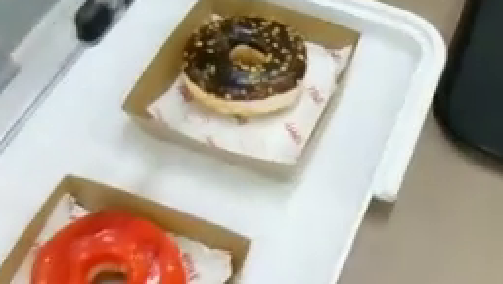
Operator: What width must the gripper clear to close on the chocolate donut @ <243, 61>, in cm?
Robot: 9.0 cm.
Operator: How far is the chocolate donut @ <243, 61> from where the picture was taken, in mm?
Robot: 531 mm.
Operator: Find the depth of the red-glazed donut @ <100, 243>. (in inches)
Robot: 16.4 in.
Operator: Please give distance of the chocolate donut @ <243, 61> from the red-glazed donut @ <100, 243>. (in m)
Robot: 0.185 m.
